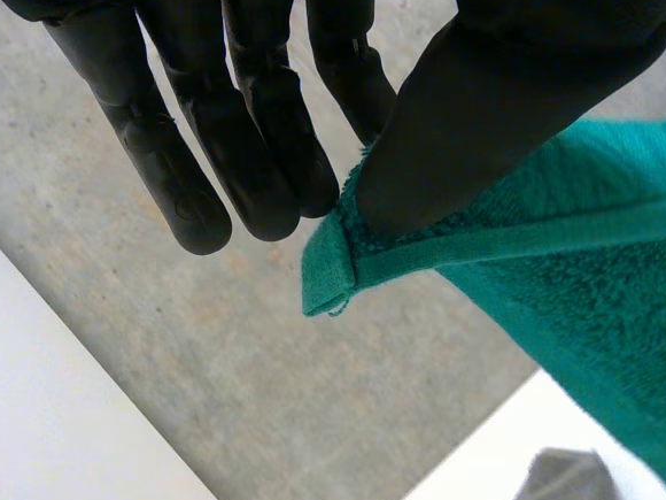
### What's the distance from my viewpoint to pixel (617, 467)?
0.434 metres

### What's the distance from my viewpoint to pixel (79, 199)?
0.706 metres

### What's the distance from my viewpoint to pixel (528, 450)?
0.555 metres

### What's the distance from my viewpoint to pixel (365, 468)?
0.695 metres

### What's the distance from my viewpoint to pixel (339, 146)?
0.713 metres

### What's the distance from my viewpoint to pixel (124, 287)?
0.702 metres

